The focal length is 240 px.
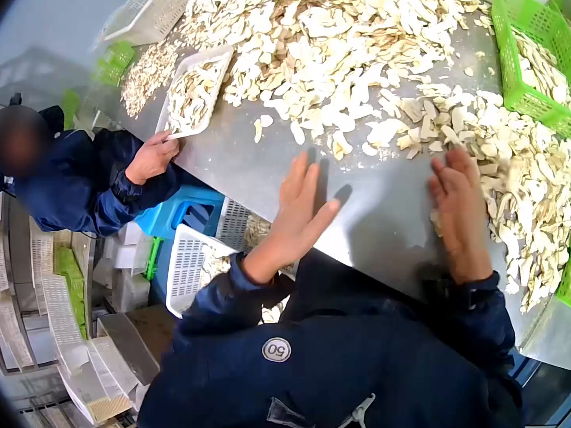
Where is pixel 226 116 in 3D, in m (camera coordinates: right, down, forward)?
(-0.135, -0.212, 0.487)

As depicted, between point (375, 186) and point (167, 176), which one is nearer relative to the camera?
point (375, 186)

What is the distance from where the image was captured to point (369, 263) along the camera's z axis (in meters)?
0.353

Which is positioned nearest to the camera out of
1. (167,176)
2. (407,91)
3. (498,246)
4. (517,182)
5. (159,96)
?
(517,182)

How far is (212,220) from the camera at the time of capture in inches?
45.47

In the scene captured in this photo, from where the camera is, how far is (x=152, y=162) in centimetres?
49.4

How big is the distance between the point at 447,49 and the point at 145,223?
3.852 ft

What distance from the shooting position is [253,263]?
32.6cm

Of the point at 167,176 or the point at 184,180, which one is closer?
the point at 167,176

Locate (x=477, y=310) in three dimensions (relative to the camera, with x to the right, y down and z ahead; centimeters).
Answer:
(24.5, 13.2, 22.1)

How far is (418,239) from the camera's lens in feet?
1.063

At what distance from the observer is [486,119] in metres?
0.273

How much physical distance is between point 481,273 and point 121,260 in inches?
73.92

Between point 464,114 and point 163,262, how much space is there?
197.8 cm

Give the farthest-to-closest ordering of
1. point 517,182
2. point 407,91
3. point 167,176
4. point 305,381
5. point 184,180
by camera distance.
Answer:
point 184,180 → point 167,176 → point 407,91 → point 517,182 → point 305,381

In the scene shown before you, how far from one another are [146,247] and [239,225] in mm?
955

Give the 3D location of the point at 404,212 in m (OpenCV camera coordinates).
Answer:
(0.181, -0.002, 0.337)

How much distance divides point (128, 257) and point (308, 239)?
1655mm

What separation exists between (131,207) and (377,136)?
1.945 ft

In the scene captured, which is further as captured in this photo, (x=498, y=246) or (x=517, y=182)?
(x=498, y=246)

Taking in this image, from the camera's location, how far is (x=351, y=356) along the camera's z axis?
203 mm

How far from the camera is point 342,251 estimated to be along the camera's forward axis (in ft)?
1.225

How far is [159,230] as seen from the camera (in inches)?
37.82
